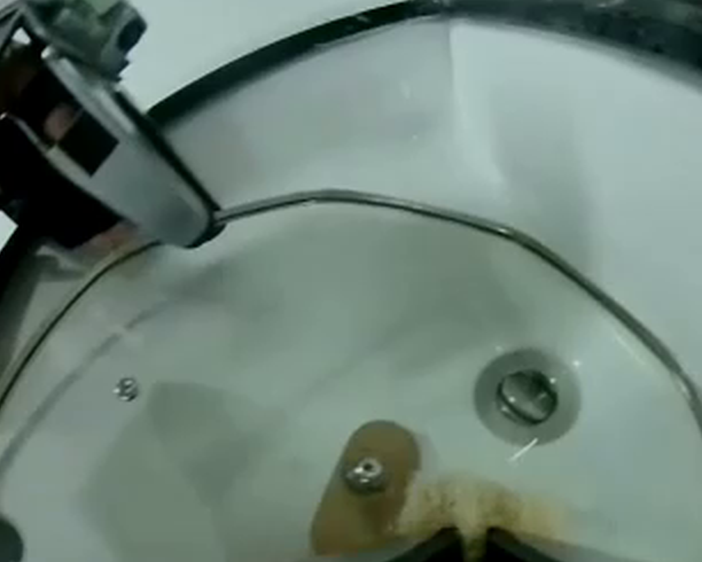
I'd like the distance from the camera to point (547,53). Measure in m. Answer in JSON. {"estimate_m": 0.163}
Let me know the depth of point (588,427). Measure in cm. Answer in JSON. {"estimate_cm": 13.2}
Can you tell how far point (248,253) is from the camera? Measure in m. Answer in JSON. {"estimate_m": 0.248}
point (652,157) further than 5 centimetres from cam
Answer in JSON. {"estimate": true}
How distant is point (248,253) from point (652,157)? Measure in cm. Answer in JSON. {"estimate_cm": 23.9}
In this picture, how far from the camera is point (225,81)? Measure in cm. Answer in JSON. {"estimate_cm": 23.7}
